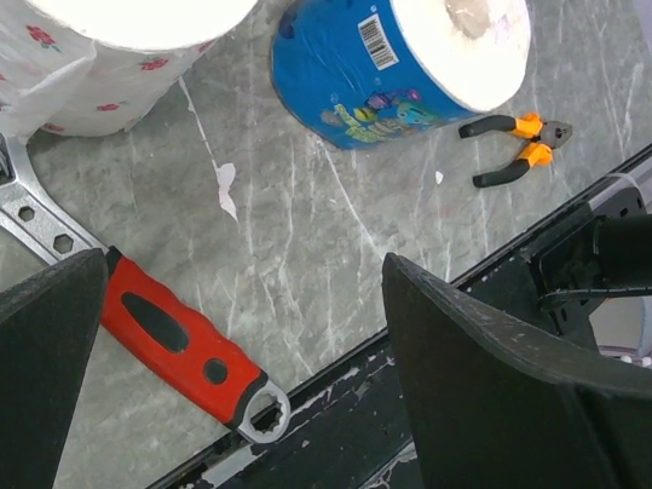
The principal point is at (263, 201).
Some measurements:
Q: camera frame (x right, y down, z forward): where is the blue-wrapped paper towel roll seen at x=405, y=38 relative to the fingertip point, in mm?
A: (72, -93, 92)
